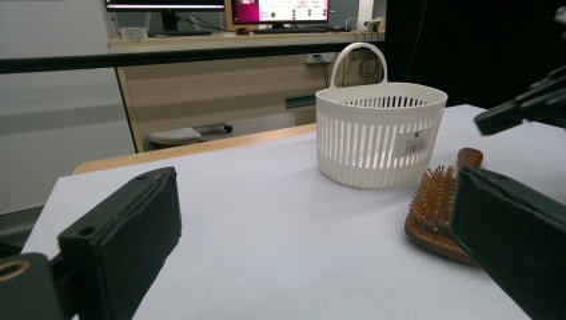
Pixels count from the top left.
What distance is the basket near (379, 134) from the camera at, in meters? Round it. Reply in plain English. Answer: Seen from the camera, the basket near (379, 134) lies at a depth of 0.31 m.
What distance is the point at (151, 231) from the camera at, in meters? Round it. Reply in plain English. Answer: Seen from the camera, the point at (151, 231) lies at a depth of 0.07 m.
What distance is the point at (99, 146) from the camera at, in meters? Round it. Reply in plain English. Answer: Seen from the camera, the point at (99, 146) lies at a depth of 1.29 m.
